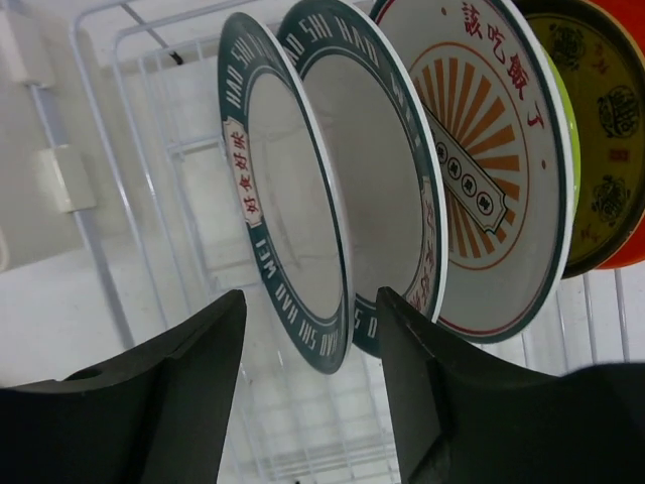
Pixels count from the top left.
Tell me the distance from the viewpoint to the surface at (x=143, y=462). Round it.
About 7 cm
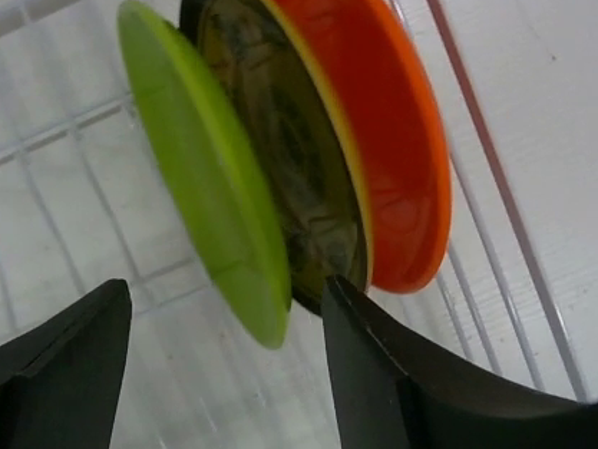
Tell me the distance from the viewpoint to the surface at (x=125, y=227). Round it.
About 31 cm
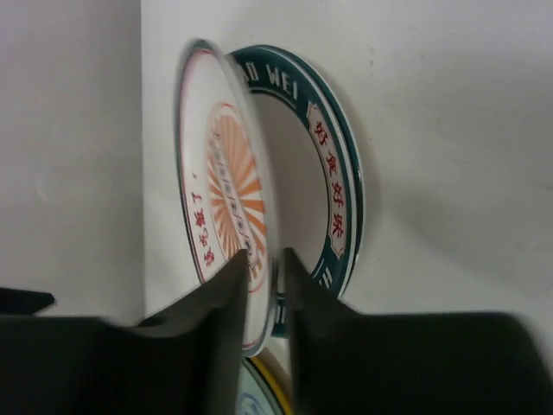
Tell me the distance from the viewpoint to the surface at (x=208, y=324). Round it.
About 7 cm
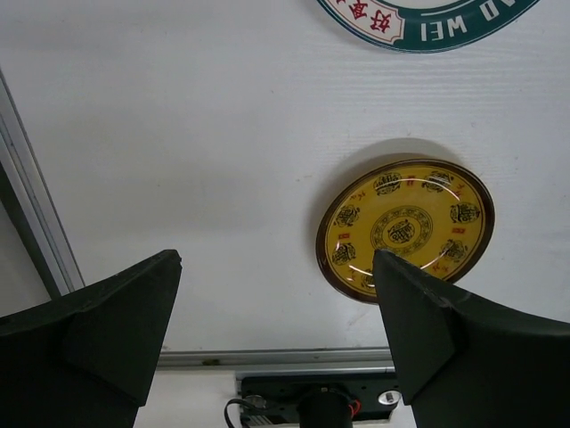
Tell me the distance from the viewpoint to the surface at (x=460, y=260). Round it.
About 32 cm
